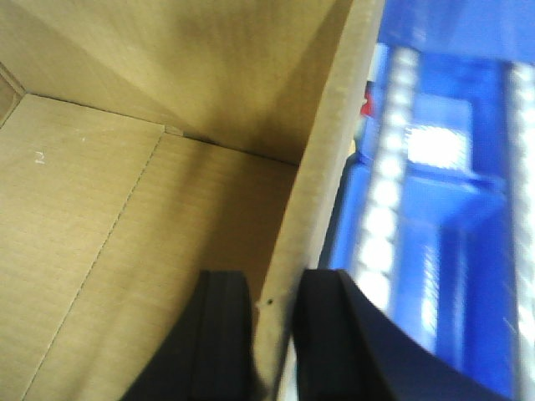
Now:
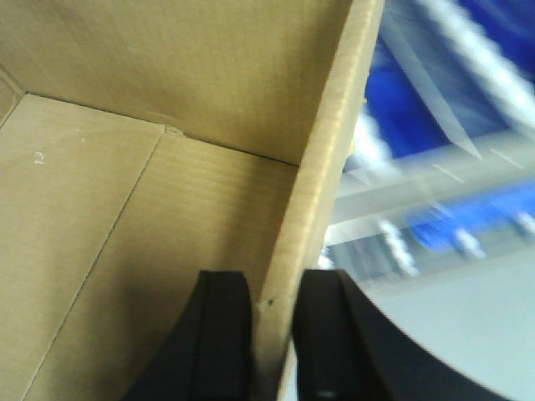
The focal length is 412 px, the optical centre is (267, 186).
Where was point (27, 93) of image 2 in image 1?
[27, 92]
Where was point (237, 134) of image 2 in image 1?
[237, 133]
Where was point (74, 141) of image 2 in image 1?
[75, 140]
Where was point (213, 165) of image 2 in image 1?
[213, 165]
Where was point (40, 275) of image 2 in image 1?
[41, 274]
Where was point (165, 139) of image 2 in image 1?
[165, 139]
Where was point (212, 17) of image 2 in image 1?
[212, 18]
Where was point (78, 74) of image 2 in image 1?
[79, 74]
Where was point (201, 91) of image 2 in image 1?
[201, 91]
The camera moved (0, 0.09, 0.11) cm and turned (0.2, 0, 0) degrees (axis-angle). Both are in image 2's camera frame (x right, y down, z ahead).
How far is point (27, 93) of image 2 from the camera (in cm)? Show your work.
Match in image 1: (27, 92)
Lens distortion: small
Corrected for the turn = (27, 92) rotated by (-0.2, 0, 0) degrees = (27, 94)
Shift in y = 94 - 93 = 1 px, too small to triangulate
Depth ≈ 38.0 cm
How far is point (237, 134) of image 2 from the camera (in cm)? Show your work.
Match in image 1: (237, 133)
Lens distortion: small
Corrected for the turn = (237, 133) rotated by (-0.2, 0, 0) degrees = (237, 134)
Shift in x = 237 - 237 = 0 px, too small to triangulate
Depth ≈ 31.3 cm
